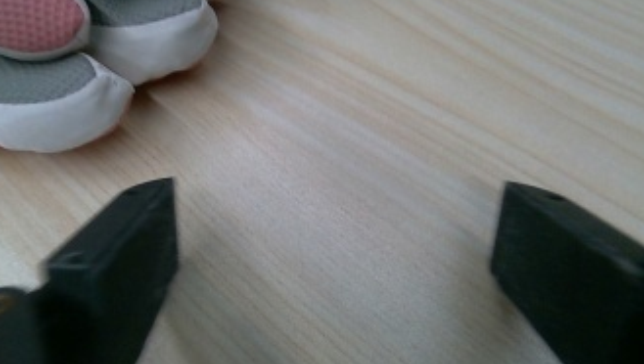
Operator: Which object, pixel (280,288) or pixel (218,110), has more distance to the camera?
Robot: pixel (218,110)
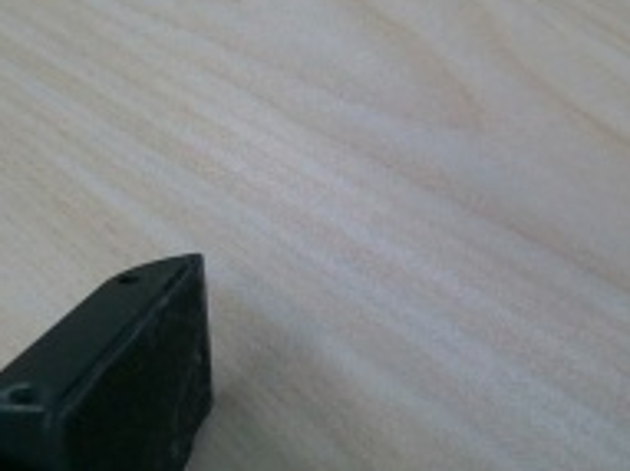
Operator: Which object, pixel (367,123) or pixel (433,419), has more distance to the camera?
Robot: pixel (367,123)
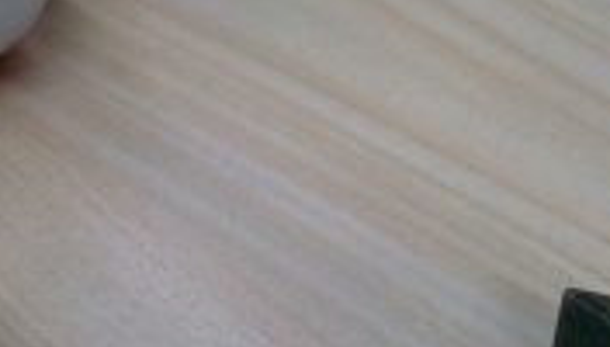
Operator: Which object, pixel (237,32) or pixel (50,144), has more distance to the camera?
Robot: pixel (237,32)
